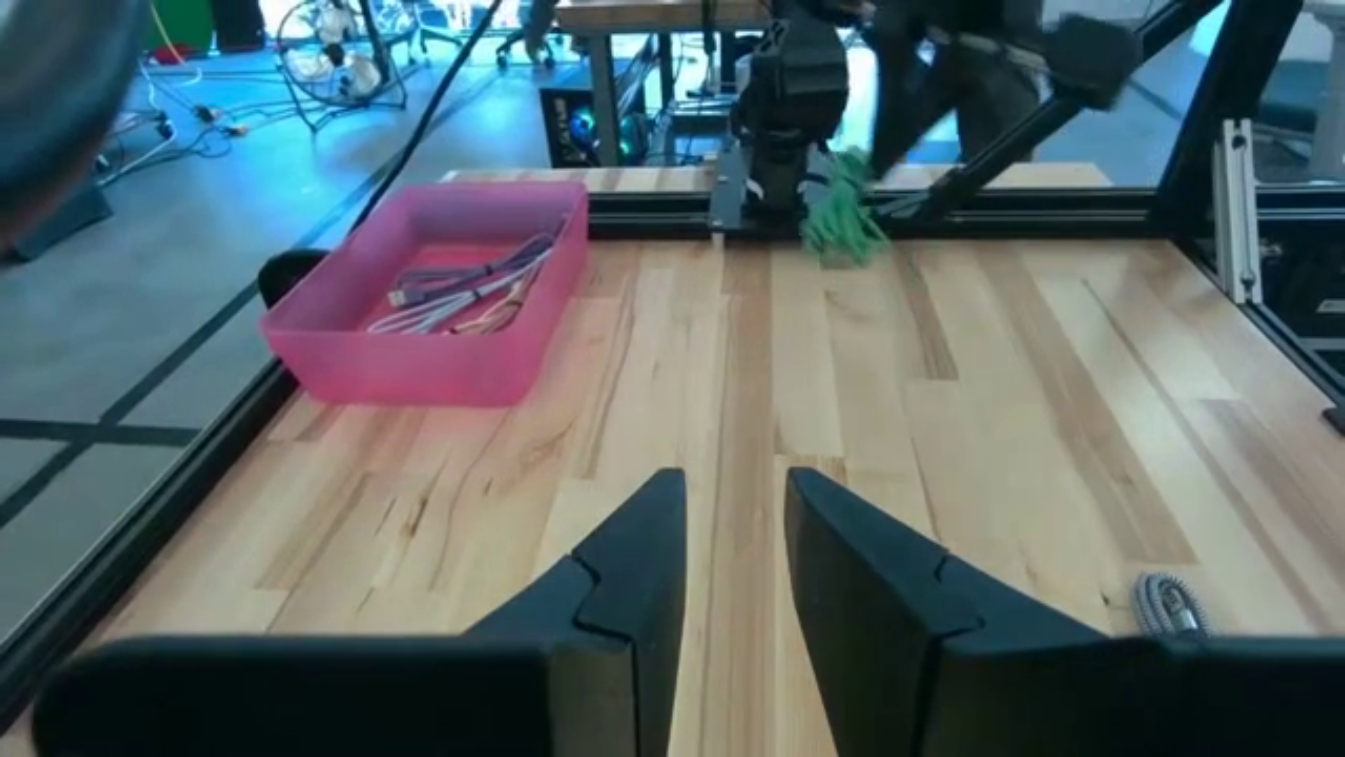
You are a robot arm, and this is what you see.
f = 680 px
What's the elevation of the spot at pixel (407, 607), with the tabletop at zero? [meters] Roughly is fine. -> 0.00
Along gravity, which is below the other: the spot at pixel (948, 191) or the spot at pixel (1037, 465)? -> spot at pixel (1037, 465)
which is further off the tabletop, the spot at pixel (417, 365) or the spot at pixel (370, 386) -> spot at pixel (417, 365)
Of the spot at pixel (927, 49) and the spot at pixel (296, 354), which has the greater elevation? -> spot at pixel (927, 49)
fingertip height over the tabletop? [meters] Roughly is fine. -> 0.23
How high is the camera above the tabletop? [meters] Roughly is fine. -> 0.31
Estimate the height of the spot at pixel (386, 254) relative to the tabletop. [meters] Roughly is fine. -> 0.03
